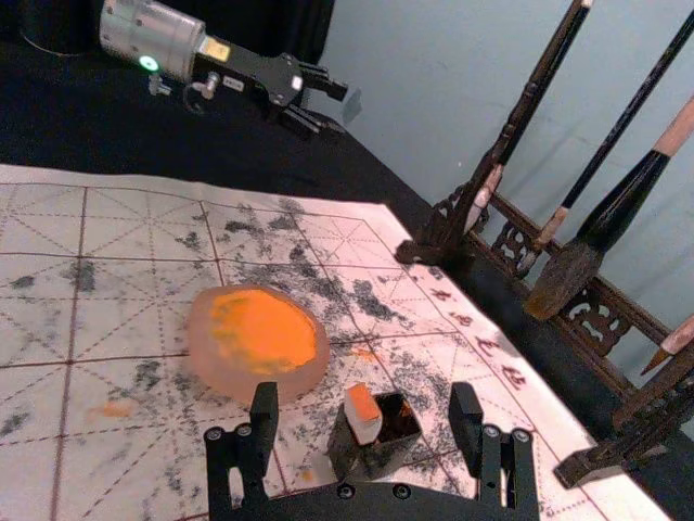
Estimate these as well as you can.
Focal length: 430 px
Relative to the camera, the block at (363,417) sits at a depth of 18 cm.
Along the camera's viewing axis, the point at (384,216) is 55 cm out.
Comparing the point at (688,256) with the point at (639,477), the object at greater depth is the point at (688,256).
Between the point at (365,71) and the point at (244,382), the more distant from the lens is the point at (365,71).
